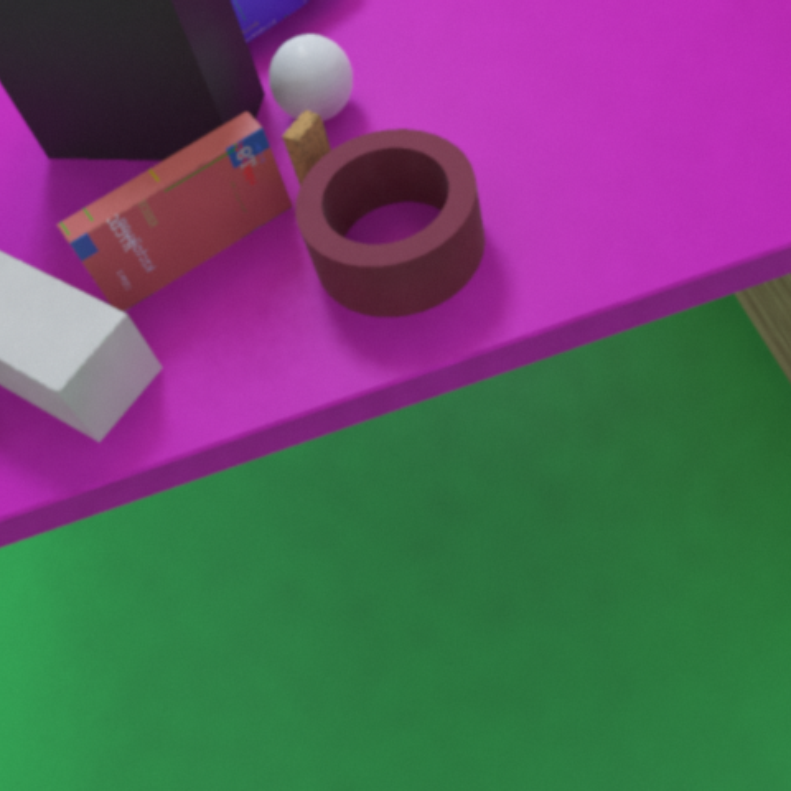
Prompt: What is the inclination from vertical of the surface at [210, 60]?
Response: 0 degrees

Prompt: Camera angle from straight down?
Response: 34 degrees

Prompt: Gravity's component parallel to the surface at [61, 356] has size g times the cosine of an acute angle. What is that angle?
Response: 90 degrees

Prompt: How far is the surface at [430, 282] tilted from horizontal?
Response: 90 degrees

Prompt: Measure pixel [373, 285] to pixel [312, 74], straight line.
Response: 17.2 centimeters

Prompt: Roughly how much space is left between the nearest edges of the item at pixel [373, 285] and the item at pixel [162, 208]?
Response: 3.0 centimeters

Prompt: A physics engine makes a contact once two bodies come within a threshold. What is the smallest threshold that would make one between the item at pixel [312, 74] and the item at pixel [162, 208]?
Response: 4.8 centimeters

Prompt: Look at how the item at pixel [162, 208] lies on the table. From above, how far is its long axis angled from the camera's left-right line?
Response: 34 degrees

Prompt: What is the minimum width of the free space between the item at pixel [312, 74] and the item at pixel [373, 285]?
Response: 6.3 centimeters

